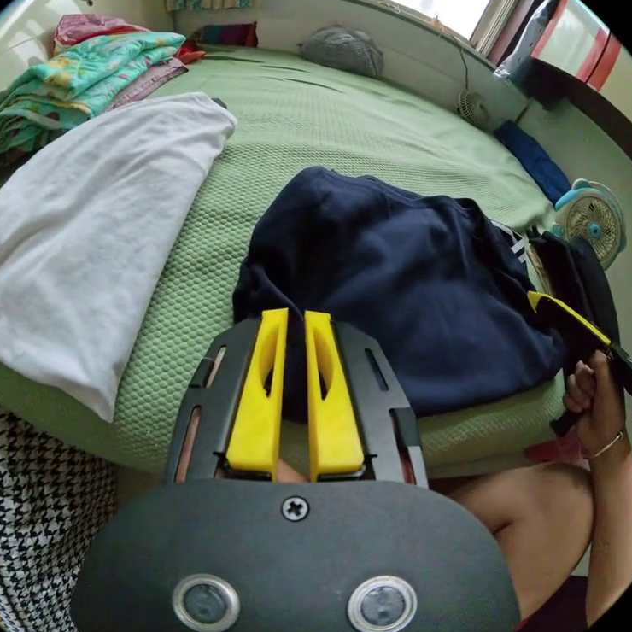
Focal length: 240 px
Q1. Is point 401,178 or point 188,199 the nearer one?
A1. Point 188,199.

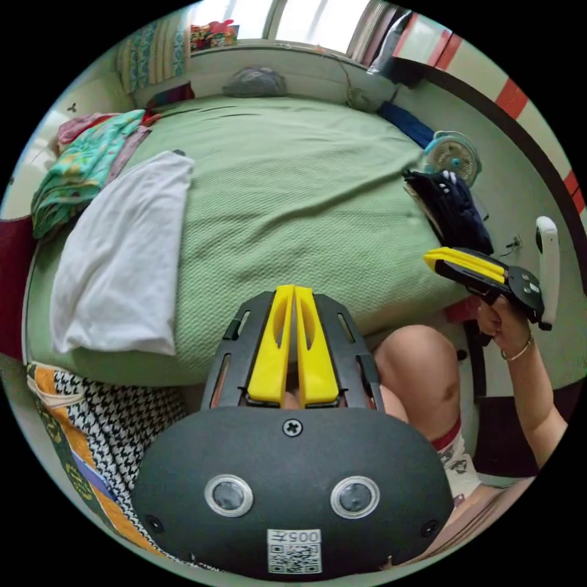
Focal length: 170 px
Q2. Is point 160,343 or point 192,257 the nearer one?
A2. Point 160,343.

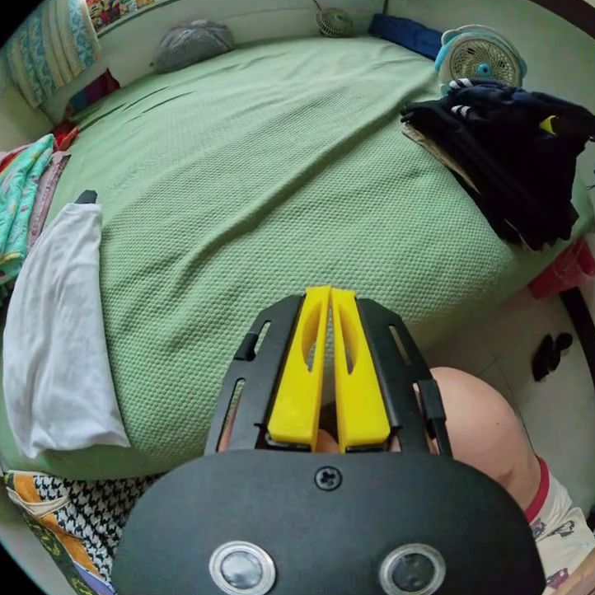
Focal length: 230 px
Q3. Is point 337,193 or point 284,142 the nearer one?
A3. Point 337,193.

